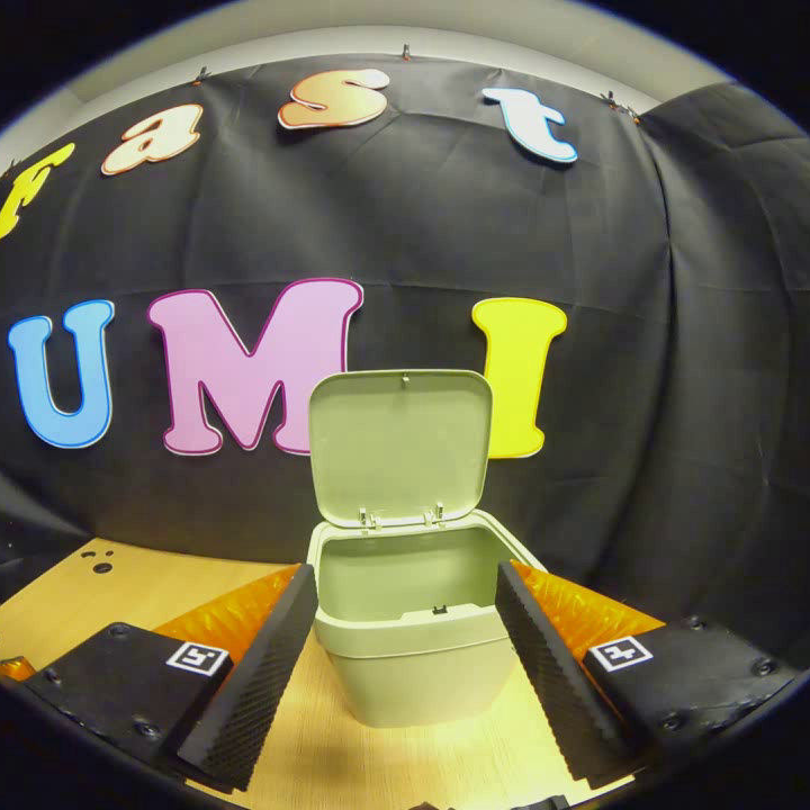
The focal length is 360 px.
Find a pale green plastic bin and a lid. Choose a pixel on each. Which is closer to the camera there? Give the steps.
Pale green plastic bin: pixel (408, 549), depth ≈ 41.0 cm
Lid: pixel (398, 425), depth ≈ 35.5 cm
Depths: 35.5 < 41.0
Closer to the camera: lid
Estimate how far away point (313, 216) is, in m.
0.45
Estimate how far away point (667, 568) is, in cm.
53.4
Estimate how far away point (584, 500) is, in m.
0.66
